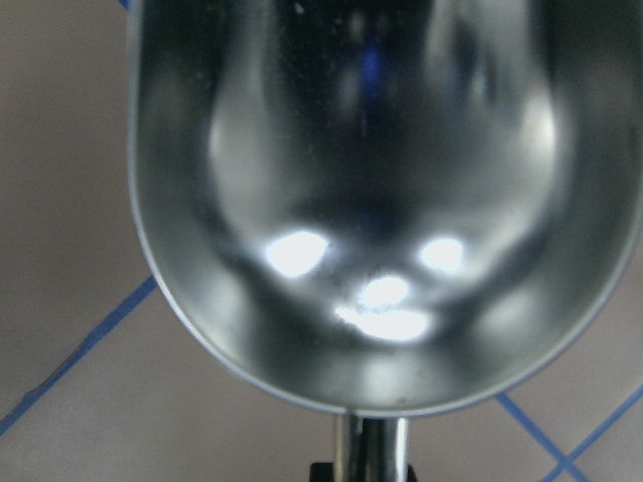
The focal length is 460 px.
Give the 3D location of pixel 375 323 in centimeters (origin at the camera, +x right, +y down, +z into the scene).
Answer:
(1.4, 2.3, 12.4)

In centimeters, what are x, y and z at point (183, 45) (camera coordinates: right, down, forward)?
(-3.9, -5.4, 13.0)

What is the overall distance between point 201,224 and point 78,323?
0.262 m

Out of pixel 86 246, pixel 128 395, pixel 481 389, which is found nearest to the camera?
pixel 481 389

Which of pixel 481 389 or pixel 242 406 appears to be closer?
pixel 481 389

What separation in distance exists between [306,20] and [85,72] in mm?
239

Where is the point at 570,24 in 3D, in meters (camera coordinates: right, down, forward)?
(0.068, -0.060, 0.128)

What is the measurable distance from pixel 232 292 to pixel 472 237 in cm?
6.9

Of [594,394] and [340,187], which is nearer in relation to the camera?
[340,187]

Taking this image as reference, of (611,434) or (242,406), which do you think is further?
(611,434)

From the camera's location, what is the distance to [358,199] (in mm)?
133

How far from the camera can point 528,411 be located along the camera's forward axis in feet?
1.416

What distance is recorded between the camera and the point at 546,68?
13.1 cm

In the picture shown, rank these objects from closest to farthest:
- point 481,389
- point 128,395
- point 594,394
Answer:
1. point 481,389
2. point 128,395
3. point 594,394

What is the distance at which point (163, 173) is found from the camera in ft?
0.427

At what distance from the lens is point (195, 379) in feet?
1.196

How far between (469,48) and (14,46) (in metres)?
0.299

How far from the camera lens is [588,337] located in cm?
42.7

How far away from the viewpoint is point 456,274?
13.0 cm

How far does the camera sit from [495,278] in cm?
12.9

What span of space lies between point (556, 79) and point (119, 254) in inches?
11.81

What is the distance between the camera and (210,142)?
134 mm

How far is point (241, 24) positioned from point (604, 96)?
10.2cm
